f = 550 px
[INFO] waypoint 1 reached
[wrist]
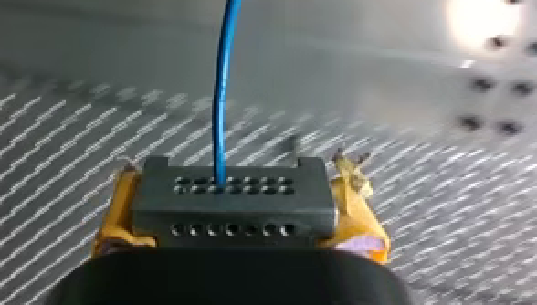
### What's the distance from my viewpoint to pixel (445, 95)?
0.422 m

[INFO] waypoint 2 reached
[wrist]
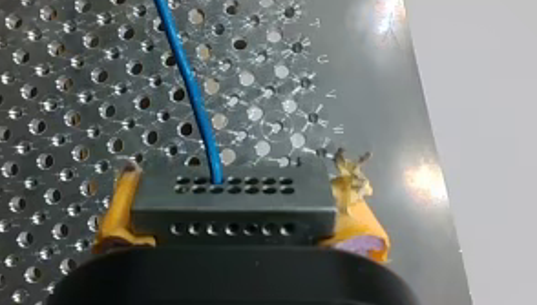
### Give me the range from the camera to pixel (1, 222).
0.297 m

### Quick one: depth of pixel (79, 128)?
0.300 m

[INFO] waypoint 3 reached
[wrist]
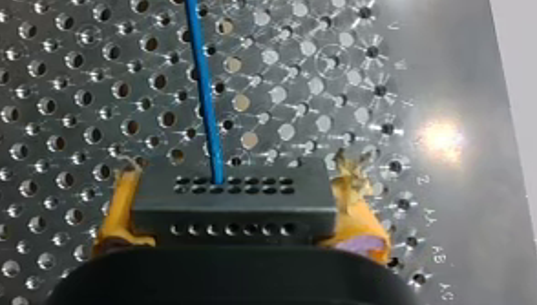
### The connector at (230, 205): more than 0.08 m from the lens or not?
Yes

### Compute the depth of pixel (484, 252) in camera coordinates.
0.291 m

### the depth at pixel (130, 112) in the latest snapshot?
0.283 m

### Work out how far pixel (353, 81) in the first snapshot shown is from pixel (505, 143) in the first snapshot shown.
0.128 m

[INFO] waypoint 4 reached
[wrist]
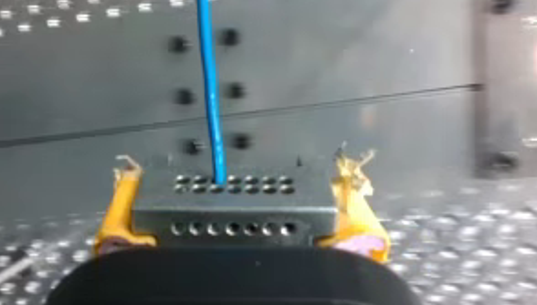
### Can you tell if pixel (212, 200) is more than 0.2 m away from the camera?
No

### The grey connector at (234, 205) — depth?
0.112 m

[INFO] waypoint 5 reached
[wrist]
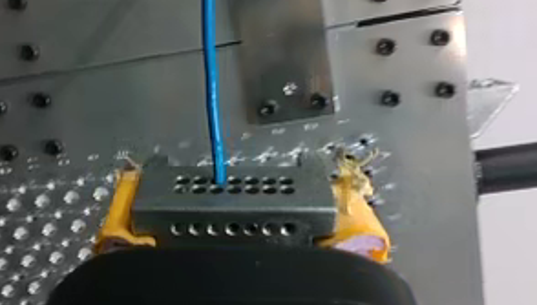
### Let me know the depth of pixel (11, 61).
0.335 m

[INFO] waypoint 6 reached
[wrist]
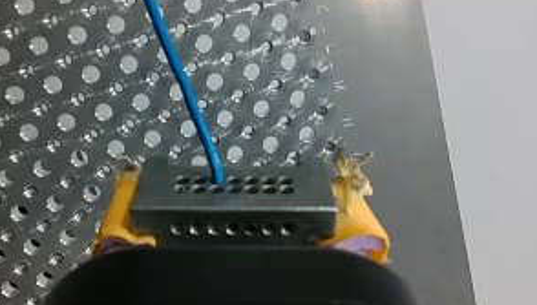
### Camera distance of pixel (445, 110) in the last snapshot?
0.308 m

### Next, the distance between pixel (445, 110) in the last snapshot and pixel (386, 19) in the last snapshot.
0.062 m

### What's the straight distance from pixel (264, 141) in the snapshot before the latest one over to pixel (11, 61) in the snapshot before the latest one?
0.166 m

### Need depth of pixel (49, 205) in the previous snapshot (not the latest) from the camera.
0.355 m

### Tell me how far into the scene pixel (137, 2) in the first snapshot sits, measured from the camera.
0.395 m

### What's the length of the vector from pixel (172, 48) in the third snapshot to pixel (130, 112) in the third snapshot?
0.040 m

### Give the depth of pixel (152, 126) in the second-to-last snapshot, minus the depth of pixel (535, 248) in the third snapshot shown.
0.050 m

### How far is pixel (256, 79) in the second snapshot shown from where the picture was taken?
0.304 m

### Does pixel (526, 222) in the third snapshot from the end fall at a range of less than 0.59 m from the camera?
Yes

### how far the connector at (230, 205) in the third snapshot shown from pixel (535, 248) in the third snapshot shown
0.236 m

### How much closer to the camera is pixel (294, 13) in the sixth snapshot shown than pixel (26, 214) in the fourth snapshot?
0.080 m

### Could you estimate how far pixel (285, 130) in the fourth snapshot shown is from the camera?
0.320 m

